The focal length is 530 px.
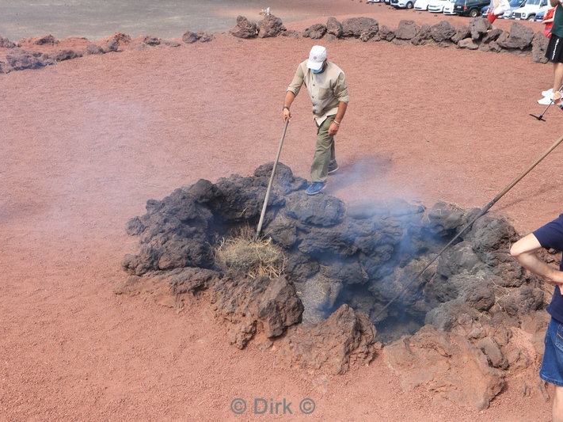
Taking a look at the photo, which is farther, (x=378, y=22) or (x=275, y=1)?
(x=275, y=1)

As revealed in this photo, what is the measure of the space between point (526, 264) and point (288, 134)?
20.1ft

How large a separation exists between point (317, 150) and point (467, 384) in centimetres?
357

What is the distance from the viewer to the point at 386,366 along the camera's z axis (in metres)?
4.34

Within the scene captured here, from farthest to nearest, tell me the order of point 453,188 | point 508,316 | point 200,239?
1. point 453,188
2. point 200,239
3. point 508,316

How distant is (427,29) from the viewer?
13615 millimetres

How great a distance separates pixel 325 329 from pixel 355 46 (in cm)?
1096

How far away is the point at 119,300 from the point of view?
16.1ft

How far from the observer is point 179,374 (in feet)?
13.7

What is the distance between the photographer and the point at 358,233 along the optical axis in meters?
6.27

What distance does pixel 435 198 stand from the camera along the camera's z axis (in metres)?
6.91

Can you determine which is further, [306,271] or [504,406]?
[306,271]

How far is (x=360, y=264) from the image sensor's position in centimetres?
649

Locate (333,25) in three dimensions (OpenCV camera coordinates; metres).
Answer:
(1.40, -4.98, 14.27)

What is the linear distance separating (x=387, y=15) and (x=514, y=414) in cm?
1537

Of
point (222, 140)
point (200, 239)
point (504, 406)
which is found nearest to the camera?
point (504, 406)

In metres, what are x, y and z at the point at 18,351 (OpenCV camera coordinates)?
(-2.11, 1.13, 4.22)

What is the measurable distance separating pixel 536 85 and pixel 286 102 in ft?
22.3

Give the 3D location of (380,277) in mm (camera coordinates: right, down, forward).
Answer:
(1211, 814, 6512)

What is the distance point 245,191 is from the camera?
6521mm

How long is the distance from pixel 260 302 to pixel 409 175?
3.78 meters

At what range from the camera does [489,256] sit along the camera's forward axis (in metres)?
5.42

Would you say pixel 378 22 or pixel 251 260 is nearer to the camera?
pixel 251 260
